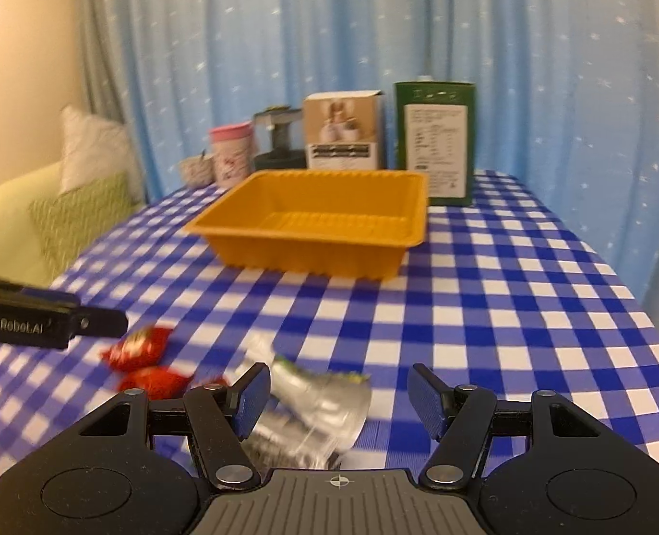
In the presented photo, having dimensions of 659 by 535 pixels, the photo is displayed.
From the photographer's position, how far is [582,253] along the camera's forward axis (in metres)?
0.397

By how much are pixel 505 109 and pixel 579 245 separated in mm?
467

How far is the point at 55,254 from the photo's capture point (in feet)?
3.412

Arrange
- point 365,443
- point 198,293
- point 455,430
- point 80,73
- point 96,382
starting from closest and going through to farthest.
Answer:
point 455,430 → point 365,443 → point 96,382 → point 198,293 → point 80,73

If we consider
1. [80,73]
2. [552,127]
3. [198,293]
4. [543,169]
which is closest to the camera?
[198,293]

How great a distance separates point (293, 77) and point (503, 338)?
0.904 m

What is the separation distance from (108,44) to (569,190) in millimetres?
1788

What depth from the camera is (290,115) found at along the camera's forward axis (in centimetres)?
69.2

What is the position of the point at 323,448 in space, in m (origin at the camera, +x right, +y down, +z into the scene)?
(-0.004, 0.107, 0.194)

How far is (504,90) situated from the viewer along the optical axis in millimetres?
692

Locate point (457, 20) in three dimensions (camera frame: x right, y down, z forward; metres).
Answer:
(0.293, -0.584, 0.659)

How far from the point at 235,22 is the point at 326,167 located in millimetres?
666

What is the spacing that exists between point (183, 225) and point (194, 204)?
0.386ft

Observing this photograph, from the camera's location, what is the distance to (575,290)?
0.334 meters

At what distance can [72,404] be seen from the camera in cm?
24.6

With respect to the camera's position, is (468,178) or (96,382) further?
(468,178)

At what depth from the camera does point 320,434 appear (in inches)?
8.08

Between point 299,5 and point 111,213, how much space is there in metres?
0.972

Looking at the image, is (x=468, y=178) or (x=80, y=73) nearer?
(x=468, y=178)

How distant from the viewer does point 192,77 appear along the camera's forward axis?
1.032m

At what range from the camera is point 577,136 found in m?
0.658

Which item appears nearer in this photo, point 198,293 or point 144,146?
point 198,293

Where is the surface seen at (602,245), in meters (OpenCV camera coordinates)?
(0.698, -0.067, 0.730)
